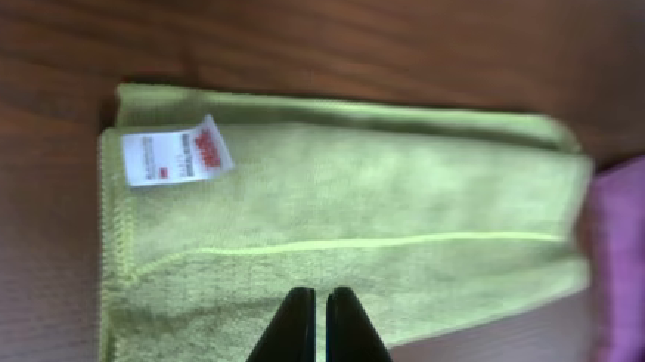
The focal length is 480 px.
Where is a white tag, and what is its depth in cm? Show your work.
Location: (171, 157)
Edges: (126, 166), (225, 143)
Size in pixels = √((225 - 126)² + (166 - 143)²) = 102 px
Physical size ≈ 3.9 cm
Depth = focal length × physical size / size in pixels = 480 × 3.9 / 102 = 18.4 cm
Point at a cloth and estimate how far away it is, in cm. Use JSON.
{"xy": [405, 204], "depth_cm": 25.3}
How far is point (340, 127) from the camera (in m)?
0.242
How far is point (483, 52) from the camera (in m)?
0.313
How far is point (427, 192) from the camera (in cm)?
26.1
